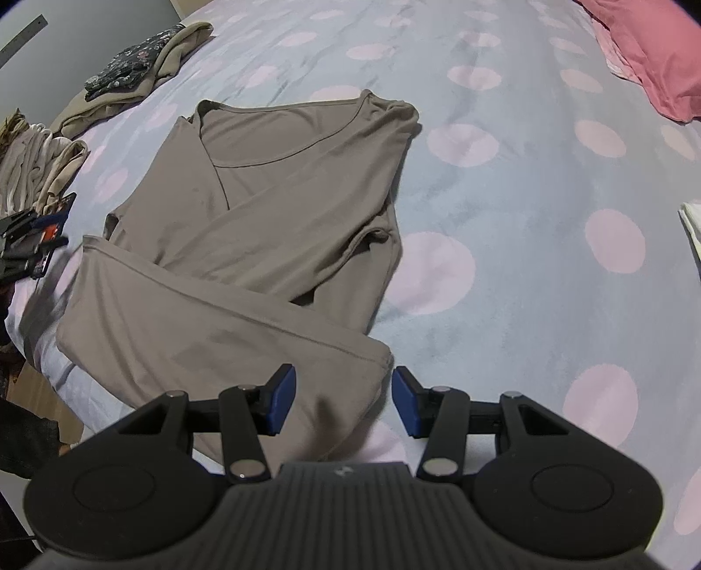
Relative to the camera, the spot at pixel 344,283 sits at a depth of 24 cm.
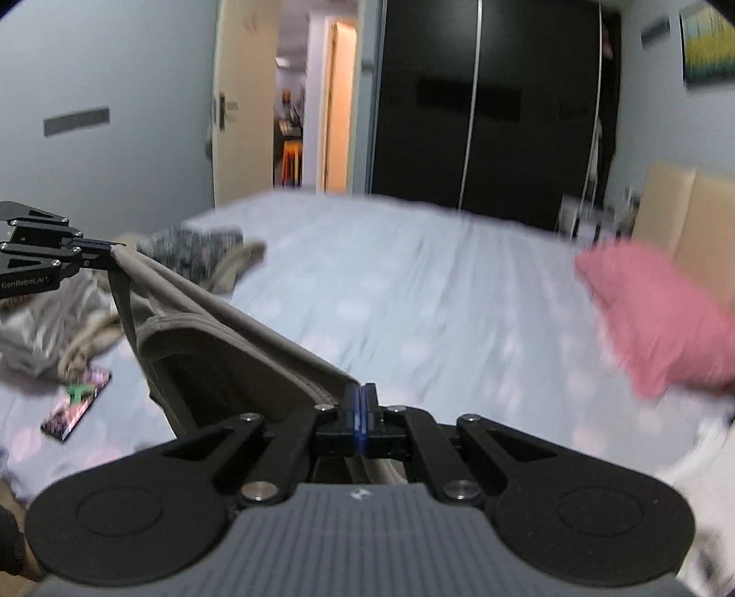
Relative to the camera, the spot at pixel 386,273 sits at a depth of 91 cm.
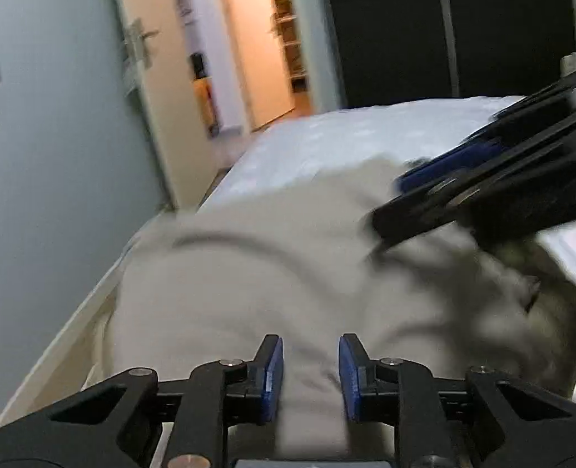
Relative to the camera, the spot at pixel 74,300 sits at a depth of 143 cm.
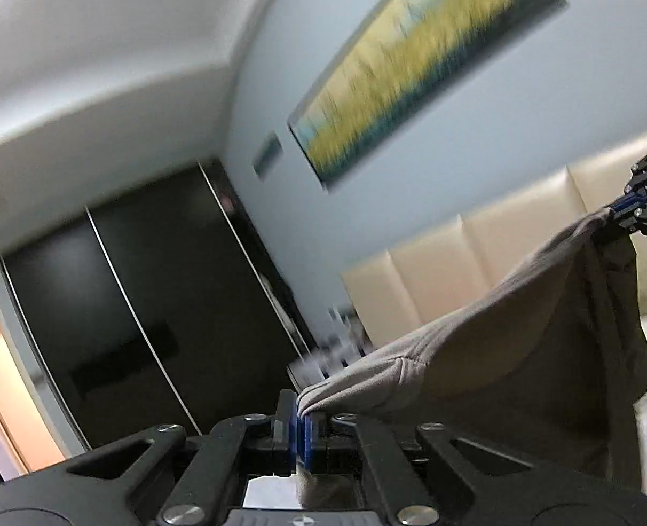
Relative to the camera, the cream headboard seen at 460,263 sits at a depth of 143 cm.
